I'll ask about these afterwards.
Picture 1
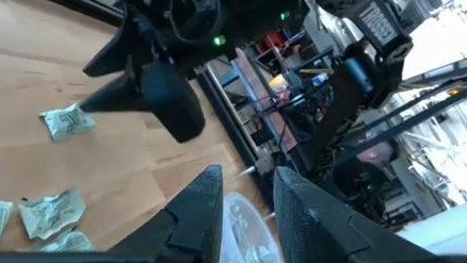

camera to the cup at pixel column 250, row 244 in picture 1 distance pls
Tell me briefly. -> About 37.0 cm.
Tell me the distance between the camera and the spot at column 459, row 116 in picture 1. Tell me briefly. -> 437.0 cm from the camera.
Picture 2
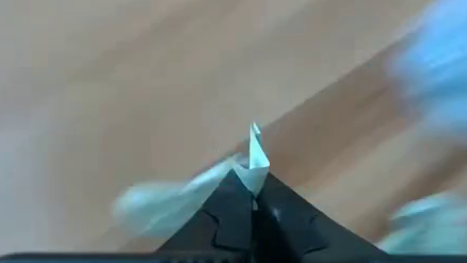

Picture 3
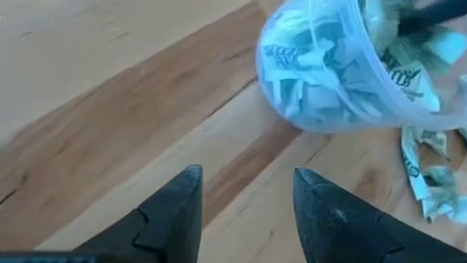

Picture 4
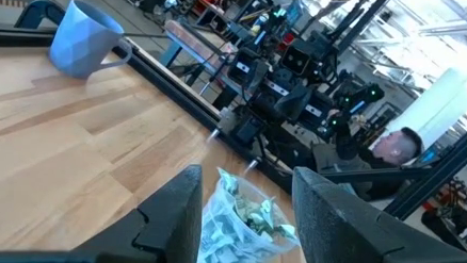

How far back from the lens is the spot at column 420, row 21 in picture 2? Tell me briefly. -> Around 20.4 cm.
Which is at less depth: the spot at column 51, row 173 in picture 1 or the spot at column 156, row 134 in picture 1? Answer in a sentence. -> The spot at column 51, row 173 in picture 1 is in front.
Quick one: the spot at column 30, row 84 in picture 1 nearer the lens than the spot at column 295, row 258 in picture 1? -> no
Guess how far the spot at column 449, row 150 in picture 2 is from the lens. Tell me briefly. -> Around 20.8 cm.
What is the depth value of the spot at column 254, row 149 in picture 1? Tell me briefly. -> Roughly 81.4 cm.
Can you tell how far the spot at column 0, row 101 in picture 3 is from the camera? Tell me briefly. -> 13.9 cm from the camera.
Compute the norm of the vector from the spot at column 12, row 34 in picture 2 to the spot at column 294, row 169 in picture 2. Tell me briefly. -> About 14.9 cm apart.
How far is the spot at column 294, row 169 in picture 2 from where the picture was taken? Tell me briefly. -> Maybe 18.3 cm.
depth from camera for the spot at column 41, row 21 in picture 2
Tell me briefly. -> 15.2 cm from the camera.
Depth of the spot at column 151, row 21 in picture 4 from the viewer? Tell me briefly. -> 459.8 cm.
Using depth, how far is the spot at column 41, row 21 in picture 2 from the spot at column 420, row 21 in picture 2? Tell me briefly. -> About 20.4 cm, straight-line.
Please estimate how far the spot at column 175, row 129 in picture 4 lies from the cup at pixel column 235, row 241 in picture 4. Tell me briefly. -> Roughly 34.1 cm.
